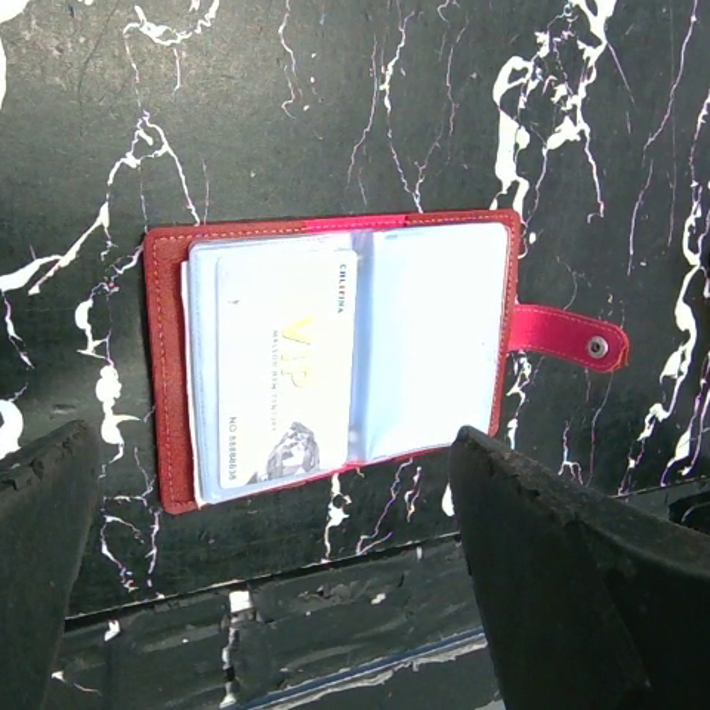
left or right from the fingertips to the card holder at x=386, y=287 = right
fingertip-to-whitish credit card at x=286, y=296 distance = 9 cm
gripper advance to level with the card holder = 9 cm
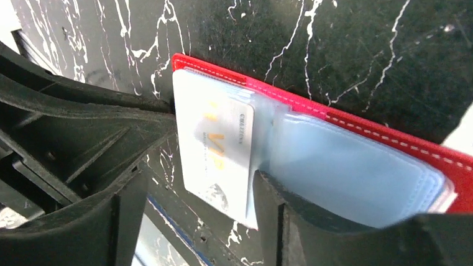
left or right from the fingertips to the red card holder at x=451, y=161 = right
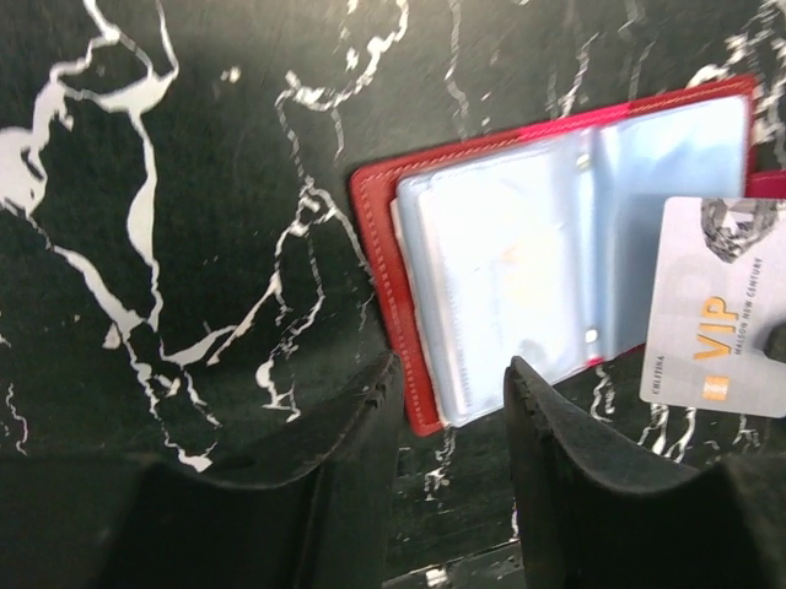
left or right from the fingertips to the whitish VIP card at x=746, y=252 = right
